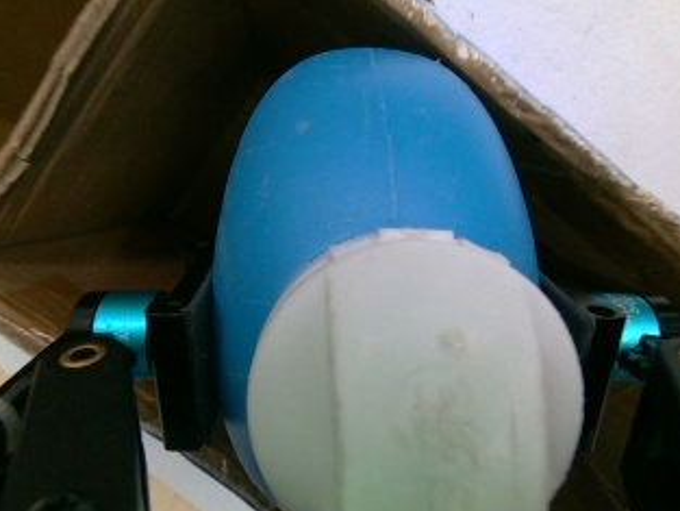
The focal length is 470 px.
Please report the distance between the lens and the white cap at 416,370.
It's 5.7 cm away.

Depth reading at point 144,72?
The camera is 11.7 cm from point 144,72.

Can you tell me which is farther away, point 3,198 or point 90,266?
My answer is point 90,266.

Say the depth of point 55,159.
Estimated at 10.1 cm.

i need the depth for point 87,155
Point 87,155 sits about 11.5 cm away.

